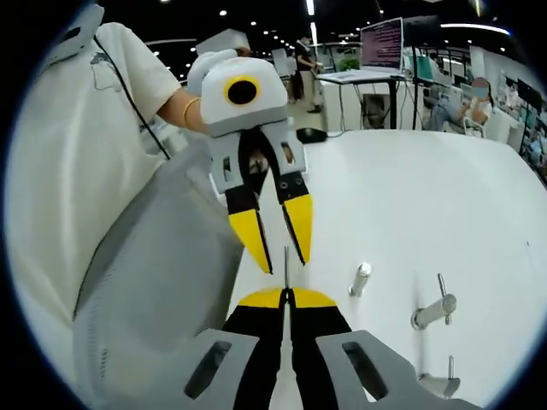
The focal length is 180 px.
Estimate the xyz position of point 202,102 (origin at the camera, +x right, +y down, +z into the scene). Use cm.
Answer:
(-6.5, -8.5, 11.8)

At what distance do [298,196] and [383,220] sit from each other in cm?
18.2

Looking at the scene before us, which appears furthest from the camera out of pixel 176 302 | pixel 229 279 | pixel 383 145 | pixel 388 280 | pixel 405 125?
pixel 405 125

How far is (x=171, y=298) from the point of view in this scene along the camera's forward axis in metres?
0.198

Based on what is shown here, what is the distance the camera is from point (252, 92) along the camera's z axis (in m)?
0.117

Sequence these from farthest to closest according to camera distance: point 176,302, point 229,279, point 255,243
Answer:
point 229,279 → point 176,302 → point 255,243

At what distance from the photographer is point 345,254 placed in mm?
221

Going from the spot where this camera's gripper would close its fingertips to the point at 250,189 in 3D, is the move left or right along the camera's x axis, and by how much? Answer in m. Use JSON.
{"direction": "left", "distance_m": 0.029}

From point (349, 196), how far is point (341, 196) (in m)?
0.015

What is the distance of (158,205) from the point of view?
0.704 feet

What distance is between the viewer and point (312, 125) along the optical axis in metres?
2.601

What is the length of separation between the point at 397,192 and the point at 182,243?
1.192ft

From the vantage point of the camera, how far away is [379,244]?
21.7 centimetres

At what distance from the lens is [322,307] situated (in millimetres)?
79

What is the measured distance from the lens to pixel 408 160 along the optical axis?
0.334 metres

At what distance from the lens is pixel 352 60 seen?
2.075m

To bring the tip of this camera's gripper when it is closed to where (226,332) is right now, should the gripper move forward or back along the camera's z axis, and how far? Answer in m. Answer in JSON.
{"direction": "back", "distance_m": 0.071}

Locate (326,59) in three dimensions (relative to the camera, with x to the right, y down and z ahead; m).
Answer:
(1.062, -3.581, 3.155)

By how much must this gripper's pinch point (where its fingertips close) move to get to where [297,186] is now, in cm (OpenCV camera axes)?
(0.7, -7.8, 0.7)

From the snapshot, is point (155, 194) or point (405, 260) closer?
point (405, 260)

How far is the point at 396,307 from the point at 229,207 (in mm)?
203

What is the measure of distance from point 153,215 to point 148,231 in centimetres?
2.4

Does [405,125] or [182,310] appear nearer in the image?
[182,310]

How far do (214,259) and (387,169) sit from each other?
0.373 m

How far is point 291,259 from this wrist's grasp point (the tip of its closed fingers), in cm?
11.1

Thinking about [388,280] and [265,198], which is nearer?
[388,280]

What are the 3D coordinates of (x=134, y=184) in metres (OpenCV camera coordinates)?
(-0.195, -0.032, 0.178)
